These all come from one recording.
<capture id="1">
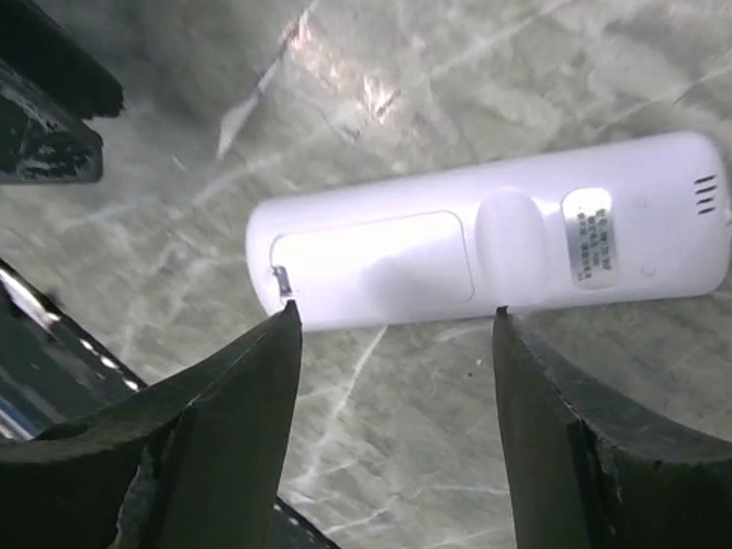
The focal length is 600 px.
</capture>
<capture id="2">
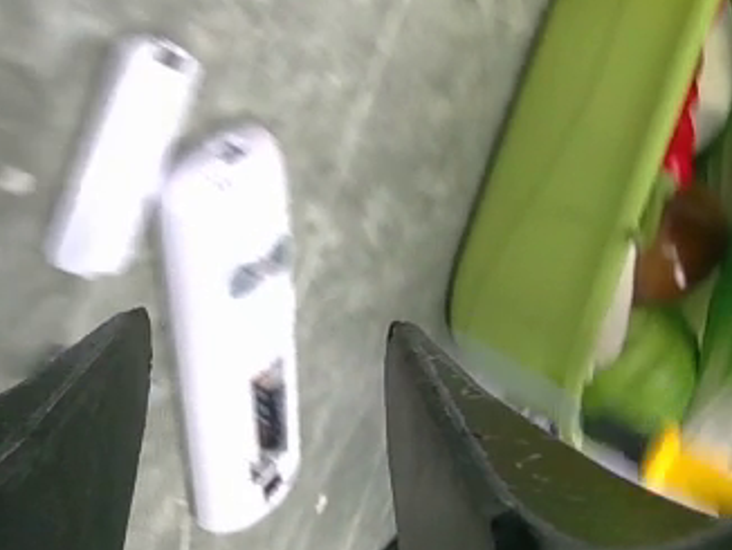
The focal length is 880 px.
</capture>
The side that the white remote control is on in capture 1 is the right.
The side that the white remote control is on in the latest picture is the left.
